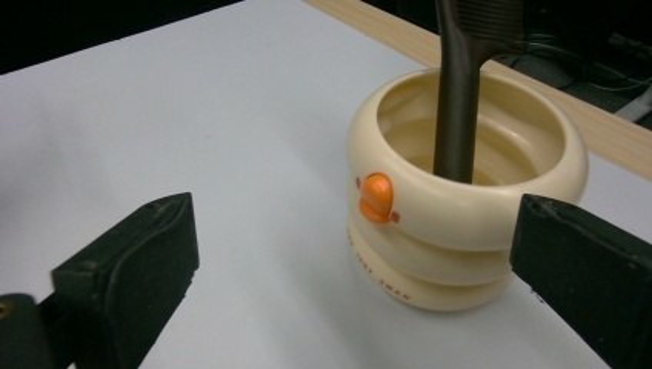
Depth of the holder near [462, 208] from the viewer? About 121 millimetres.
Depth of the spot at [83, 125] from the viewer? About 316 millimetres.
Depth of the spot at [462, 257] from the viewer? About 141 millimetres.
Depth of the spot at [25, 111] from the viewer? About 335 millimetres.
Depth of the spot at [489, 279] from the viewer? About 152 millimetres.
